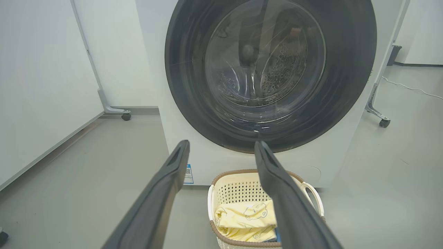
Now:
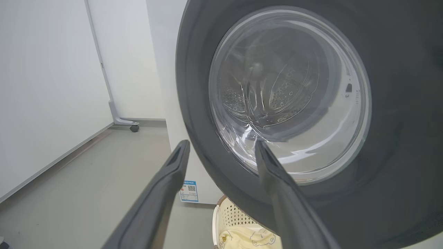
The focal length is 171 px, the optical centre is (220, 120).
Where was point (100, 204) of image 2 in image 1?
[96, 191]
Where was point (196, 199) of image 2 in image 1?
[192, 181]
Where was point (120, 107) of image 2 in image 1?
[110, 95]
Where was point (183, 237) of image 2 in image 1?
[180, 216]
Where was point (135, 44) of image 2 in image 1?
[122, 29]
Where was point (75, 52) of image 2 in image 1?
[59, 39]
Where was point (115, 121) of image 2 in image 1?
[105, 110]
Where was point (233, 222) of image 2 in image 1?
[227, 201]
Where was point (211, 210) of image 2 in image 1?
[206, 191]
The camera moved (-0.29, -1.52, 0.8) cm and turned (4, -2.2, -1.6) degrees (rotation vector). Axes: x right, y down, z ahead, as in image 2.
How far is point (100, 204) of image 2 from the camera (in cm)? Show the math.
Match in image 1: (96, 191)
Lens distortion: small
With the camera's turn undone = (96, 191) rotated by (-4, 2.2, 1.6) degrees = (100, 200)
Disparity in y = 200 - 204 = -4 px, too small to triangulate
Depth by eye ~ 66.3 cm
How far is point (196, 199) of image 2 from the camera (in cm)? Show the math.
Match in image 1: (192, 181)
Lens distortion: small
With the camera's turn undone = (192, 181) rotated by (-4, 2.2, 1.6) degrees = (196, 194)
Disparity in y = 194 - 199 = -5 px, too small to triangulate
Depth by eye ~ 61.7 cm
